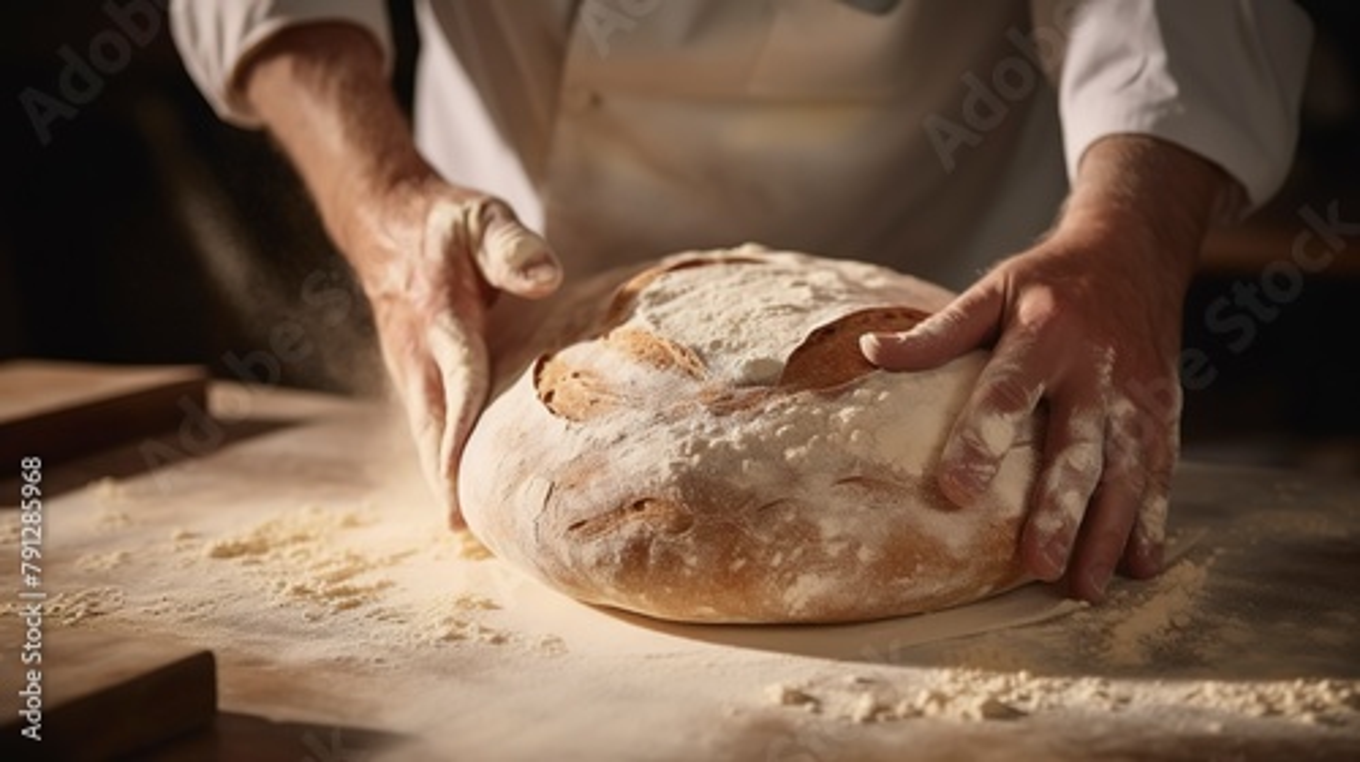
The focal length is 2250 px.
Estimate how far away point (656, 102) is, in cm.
151.1
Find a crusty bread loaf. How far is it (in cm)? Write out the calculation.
Position in the image: (738, 450)
Endpoints: (482, 423), (1032, 483)
Size in pixels = √((1032 − 482)² + (483 − 423)²) = 553 px
Physical size ≈ 29.0 cm
Distance = focal length × physical size / size in pixels = 2250 × 29.0 / 553 = 118.0 cm
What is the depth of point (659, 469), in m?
1.161
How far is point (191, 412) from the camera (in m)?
1.653
